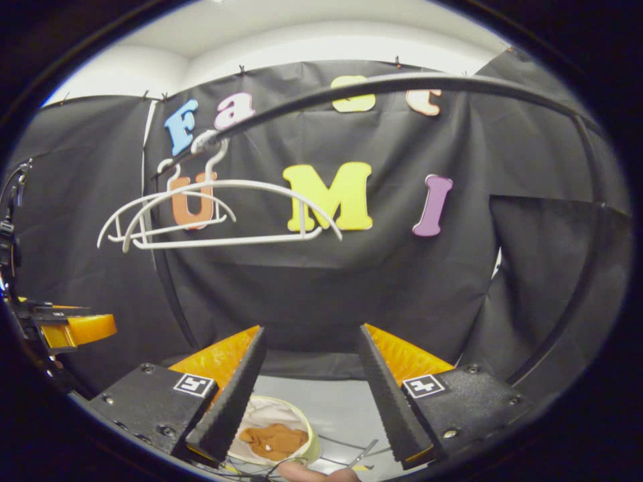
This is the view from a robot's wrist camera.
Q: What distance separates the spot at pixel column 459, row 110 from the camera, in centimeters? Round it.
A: 72 centimeters or so.
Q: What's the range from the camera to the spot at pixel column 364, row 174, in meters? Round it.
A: The camera is 0.84 meters from the spot at pixel column 364, row 174.
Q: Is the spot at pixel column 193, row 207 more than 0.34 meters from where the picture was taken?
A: Yes
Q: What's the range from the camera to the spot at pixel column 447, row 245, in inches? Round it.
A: The depth is 35 inches.
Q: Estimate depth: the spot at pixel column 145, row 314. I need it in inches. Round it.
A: 28 inches or so.
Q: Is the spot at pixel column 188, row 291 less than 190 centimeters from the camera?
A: Yes
